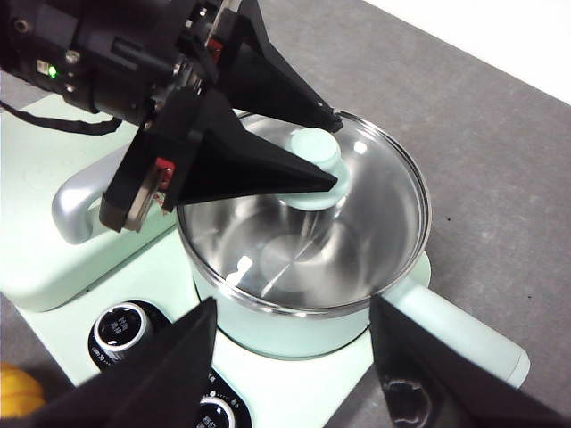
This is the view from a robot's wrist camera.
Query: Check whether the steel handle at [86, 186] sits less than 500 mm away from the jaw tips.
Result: Yes
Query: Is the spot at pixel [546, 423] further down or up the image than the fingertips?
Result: The spot at pixel [546, 423] is further down in the image.
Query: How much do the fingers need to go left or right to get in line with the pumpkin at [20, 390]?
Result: Around 0.180 m to the left.
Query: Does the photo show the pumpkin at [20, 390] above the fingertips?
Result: No.
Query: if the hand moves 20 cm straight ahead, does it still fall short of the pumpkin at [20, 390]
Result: No
